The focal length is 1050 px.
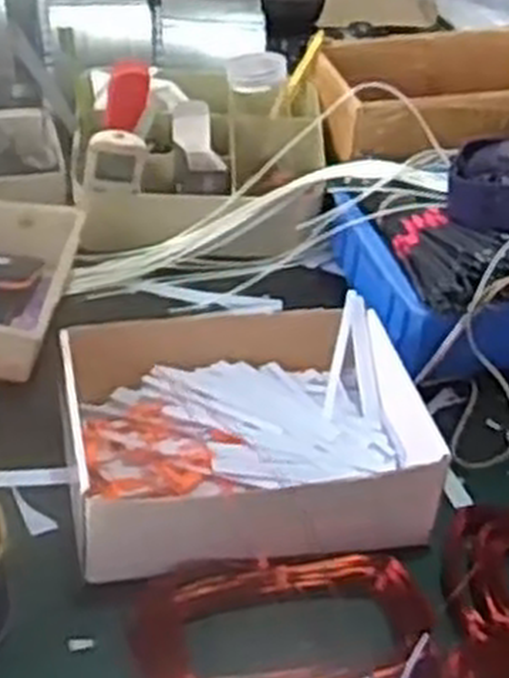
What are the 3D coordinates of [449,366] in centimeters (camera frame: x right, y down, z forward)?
(16.3, 2.2, 88.6)

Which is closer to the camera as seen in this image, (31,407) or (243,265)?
(31,407)

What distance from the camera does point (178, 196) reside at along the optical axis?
94.0cm

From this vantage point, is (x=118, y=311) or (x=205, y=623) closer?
(x=205, y=623)

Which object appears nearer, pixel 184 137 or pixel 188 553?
pixel 188 553

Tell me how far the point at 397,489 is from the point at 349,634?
107mm

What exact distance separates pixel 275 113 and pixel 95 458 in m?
0.428

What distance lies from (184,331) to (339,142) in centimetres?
30.4

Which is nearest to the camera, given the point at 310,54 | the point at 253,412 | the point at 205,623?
the point at 205,623

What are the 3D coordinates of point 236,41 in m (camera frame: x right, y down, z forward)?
(-0.018, -0.303, 1.060)

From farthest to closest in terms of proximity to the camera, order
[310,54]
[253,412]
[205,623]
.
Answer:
[310,54] > [253,412] > [205,623]

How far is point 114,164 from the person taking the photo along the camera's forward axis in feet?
2.908

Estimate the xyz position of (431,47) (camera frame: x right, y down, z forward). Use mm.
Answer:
(179, -295, 1052)

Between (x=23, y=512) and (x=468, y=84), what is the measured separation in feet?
2.132

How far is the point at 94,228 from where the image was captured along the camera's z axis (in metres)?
0.924

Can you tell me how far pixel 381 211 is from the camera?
90.7 cm

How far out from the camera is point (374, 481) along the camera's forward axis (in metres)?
0.728

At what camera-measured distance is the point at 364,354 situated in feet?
2.675

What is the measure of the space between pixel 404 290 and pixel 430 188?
5.07 inches

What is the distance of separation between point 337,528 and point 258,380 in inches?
5.28

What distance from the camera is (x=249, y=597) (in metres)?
0.658

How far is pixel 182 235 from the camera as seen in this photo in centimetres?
94.9

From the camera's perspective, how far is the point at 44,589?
0.667 m
